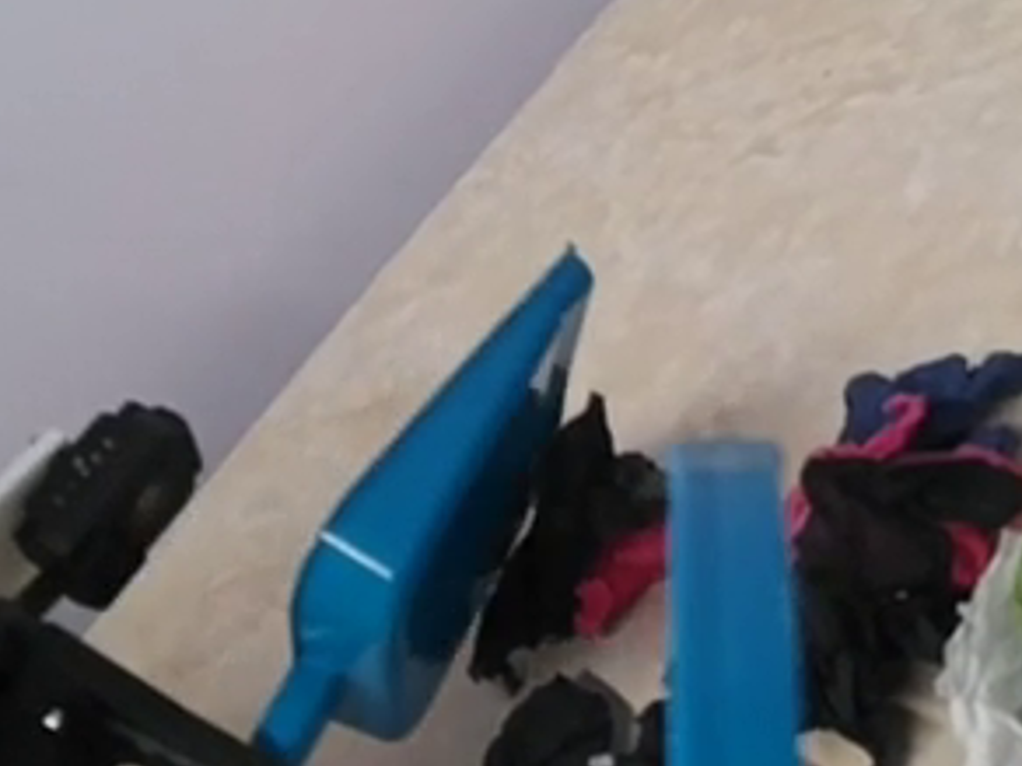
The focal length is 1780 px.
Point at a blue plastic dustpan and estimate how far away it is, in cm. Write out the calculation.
Pixel: (397, 575)
Edges: (303, 762), (549, 271)
Apparent size = sqrt((549 - 303)^2 + (762 - 271)^2) = 549 px
Physical size ≈ 13.8 cm
Depth = focal length * physical size / apparent size = 1780 * 13.8 / 549 = 44.7 cm
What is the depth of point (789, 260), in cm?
56.7
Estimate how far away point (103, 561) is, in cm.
46.2
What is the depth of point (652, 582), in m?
0.50
